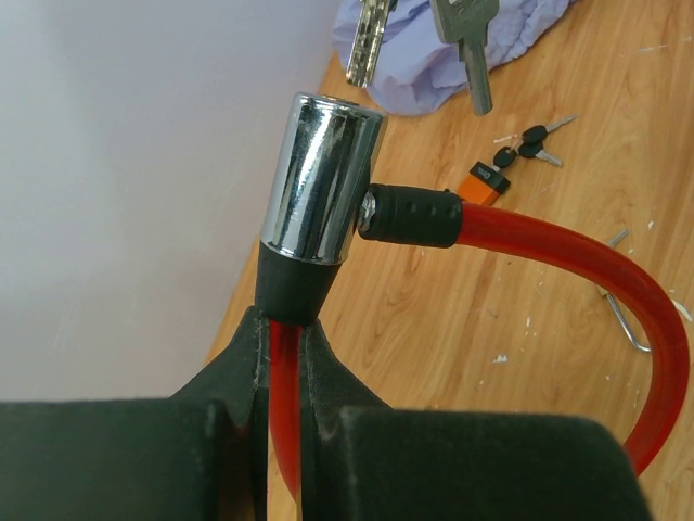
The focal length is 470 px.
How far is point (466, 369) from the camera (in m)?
0.452
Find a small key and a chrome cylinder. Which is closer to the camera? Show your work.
Small key: at (537, 132), depth: about 48.9 cm
Chrome cylinder: at (335, 130), depth: about 10.8 cm
Comparison: 10.8 < 48.9
Answer: chrome cylinder
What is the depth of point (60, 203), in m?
0.632
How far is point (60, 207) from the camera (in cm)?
63.2
